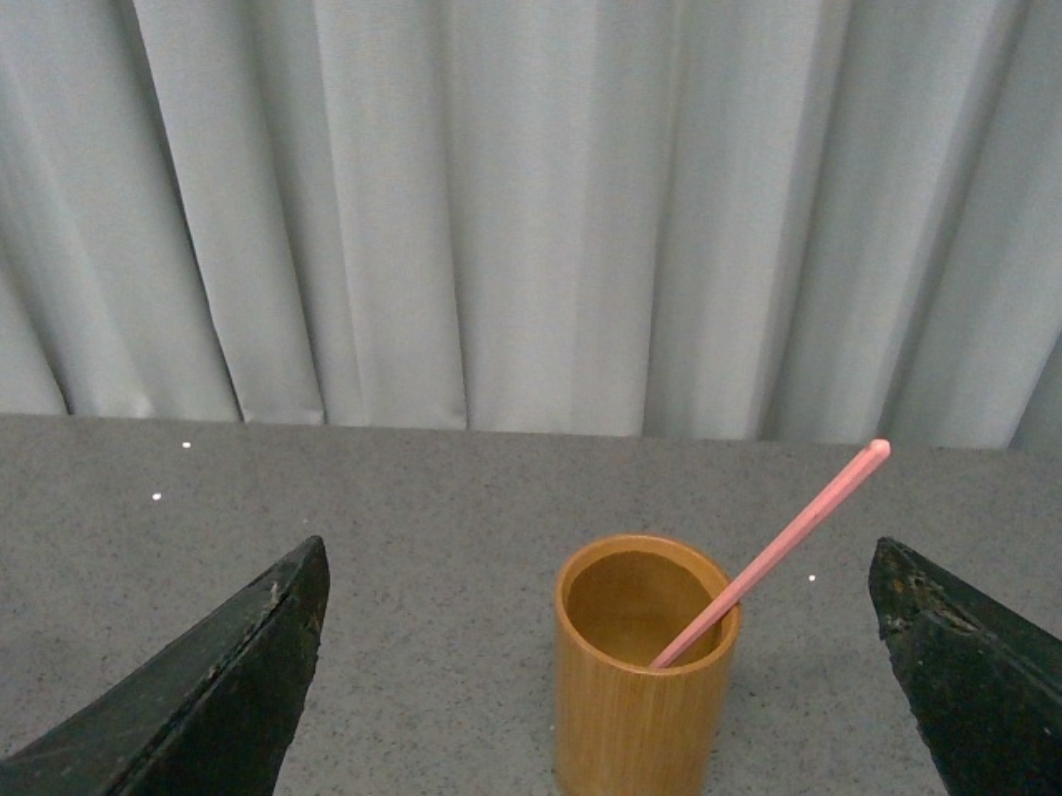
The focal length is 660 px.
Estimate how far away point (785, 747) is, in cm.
36.3
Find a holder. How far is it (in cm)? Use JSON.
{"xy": [643, 689], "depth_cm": 26.5}
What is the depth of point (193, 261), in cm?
57.3
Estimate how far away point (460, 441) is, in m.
0.62
